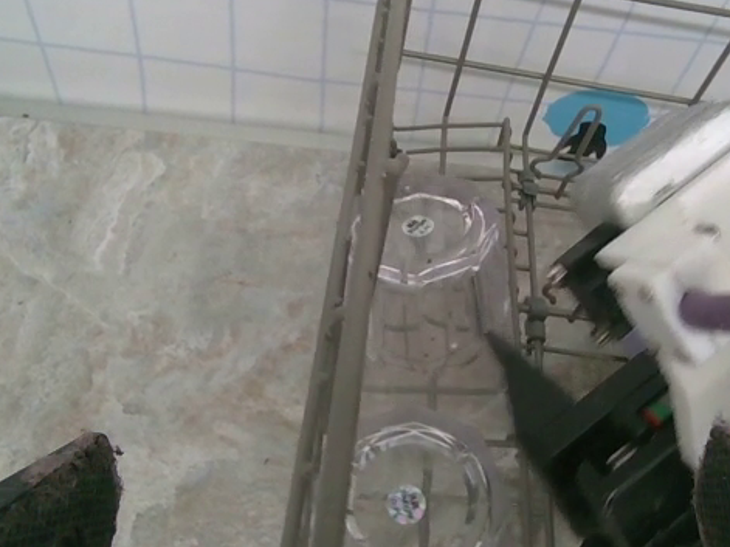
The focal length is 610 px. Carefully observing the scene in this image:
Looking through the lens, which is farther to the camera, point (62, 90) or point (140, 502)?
point (62, 90)

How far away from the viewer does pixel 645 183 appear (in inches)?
4.98

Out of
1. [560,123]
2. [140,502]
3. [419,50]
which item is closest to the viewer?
[140,502]

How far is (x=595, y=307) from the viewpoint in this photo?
15.6 cm

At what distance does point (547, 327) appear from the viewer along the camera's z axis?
399mm

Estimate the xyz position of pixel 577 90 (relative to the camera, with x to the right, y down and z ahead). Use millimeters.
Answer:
(174, -149, 482)

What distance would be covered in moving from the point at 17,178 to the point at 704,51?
1.707 feet

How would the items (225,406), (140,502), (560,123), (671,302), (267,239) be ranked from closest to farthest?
1. (671,302)
2. (140,502)
3. (225,406)
4. (267,239)
5. (560,123)

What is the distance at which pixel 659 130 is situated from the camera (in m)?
0.143

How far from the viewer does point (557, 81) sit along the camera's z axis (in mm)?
472

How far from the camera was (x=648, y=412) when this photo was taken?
160 millimetres

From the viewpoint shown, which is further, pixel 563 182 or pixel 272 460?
pixel 563 182

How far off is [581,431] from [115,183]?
39.0cm

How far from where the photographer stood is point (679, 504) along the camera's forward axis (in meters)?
0.153

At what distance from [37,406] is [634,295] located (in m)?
0.333

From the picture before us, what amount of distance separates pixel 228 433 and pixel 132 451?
2.01 inches

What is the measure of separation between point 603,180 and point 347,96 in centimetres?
39.2

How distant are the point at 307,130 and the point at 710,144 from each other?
1.419 ft

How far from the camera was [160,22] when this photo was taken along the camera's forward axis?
456 millimetres

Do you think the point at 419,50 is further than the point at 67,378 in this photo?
Yes

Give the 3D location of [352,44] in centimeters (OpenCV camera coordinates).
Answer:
(-0.9, -17.6, 46.2)

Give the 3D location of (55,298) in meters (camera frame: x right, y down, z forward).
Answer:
(-0.193, 0.015, 0.391)

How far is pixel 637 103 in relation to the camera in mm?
486
